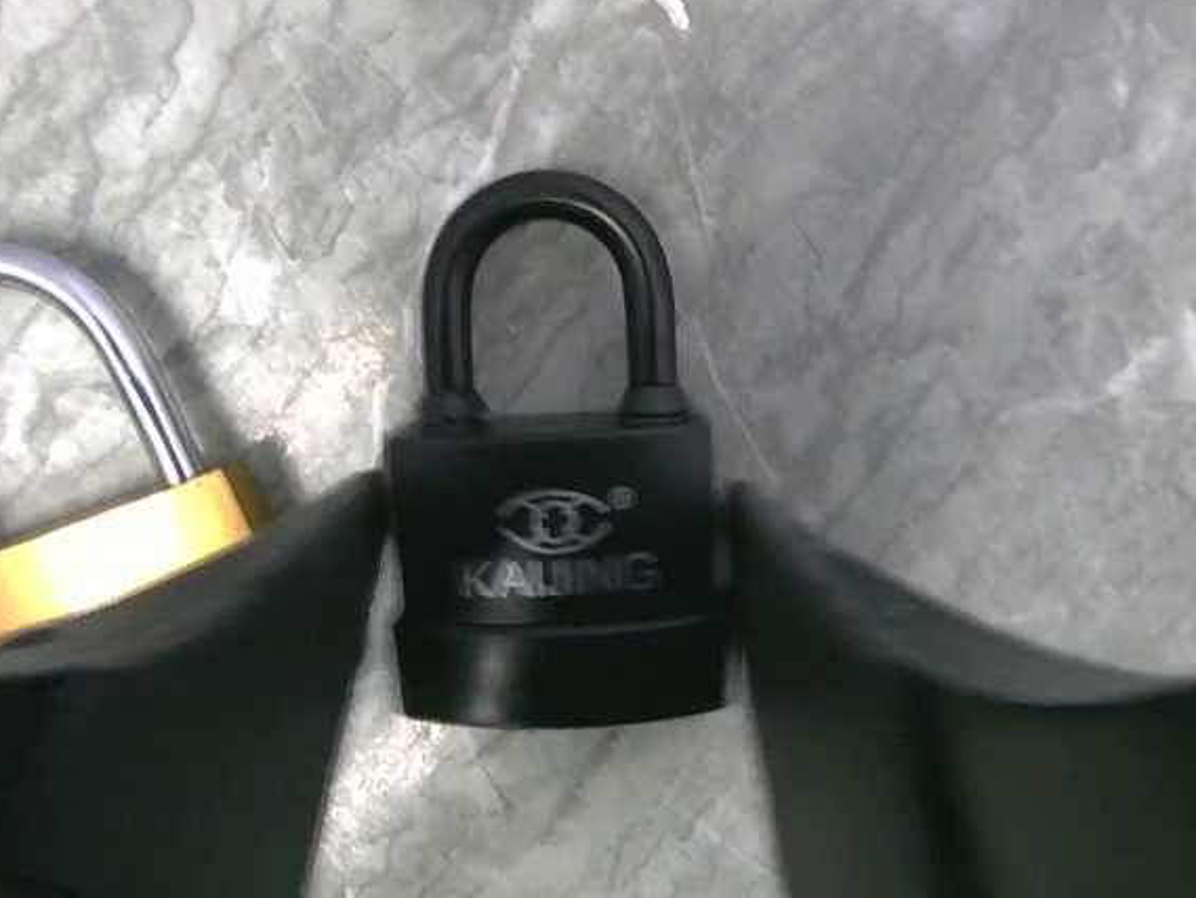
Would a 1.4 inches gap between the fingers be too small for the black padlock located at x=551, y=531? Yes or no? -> Yes
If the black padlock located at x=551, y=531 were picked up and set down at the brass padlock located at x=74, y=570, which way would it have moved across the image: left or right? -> Left
